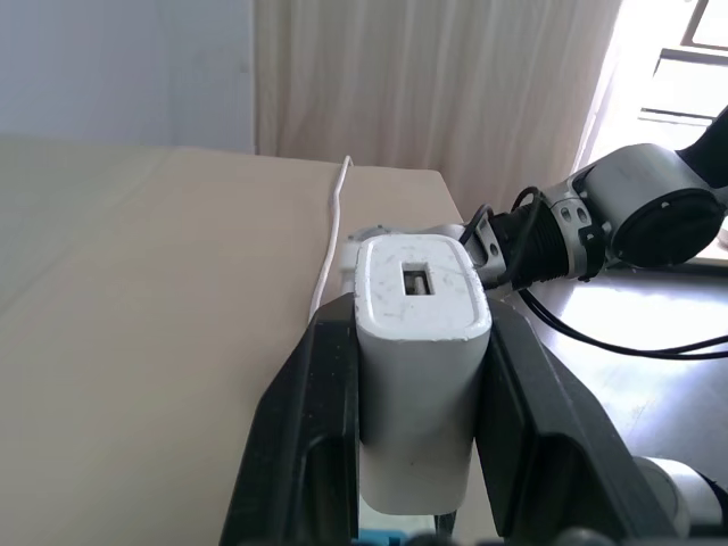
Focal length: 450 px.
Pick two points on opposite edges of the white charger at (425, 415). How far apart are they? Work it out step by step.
Real span ≈ 5.6 cm
Endpoints: (420, 235), (429, 513)
Span in pixels = sqrt((429 - 420)^2 + (513 - 235)^2) = 278 px
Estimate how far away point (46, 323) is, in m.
0.330
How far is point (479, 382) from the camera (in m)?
0.075
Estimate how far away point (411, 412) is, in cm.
7.6
